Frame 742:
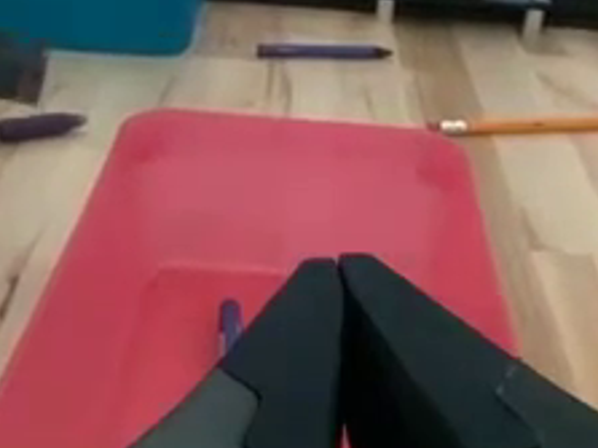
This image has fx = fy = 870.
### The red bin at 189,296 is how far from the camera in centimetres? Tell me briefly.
Looks like 34.0 cm.

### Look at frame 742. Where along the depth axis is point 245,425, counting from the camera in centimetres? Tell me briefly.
About 6.5 cm.

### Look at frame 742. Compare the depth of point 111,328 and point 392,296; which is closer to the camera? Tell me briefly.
It's point 392,296.

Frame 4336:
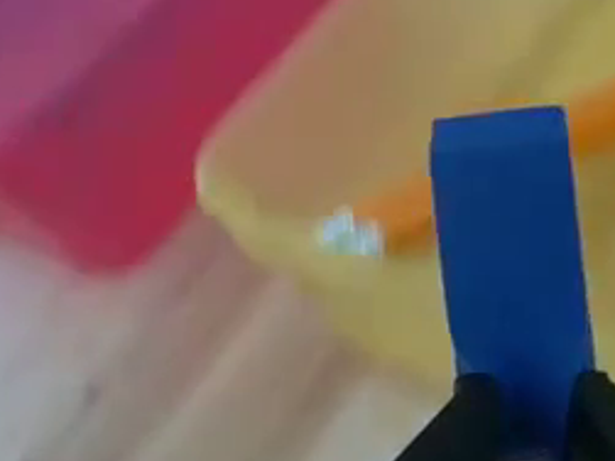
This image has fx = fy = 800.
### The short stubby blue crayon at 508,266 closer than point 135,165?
Yep

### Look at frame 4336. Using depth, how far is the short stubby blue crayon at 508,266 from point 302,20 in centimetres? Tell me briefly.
Straight line: 22.2 cm.

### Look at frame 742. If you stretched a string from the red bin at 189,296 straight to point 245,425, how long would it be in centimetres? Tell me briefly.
My estimate is 27.7 cm.

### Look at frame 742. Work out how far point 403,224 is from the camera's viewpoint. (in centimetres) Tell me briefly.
The depth is 34.6 cm.

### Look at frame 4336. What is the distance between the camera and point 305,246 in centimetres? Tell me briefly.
Roughly 17.7 cm from the viewpoint.

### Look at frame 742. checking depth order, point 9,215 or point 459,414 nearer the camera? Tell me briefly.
Point 459,414 is nearer.

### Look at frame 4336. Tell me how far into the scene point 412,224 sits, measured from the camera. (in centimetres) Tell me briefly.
Its depth is about 21.4 cm.

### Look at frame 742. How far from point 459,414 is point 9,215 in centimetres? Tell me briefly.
I get 33.8 cm.

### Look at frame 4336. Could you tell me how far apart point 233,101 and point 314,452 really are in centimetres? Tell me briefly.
Straight line: 13.3 cm.

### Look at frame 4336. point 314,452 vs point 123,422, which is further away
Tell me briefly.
Point 123,422 is more distant.

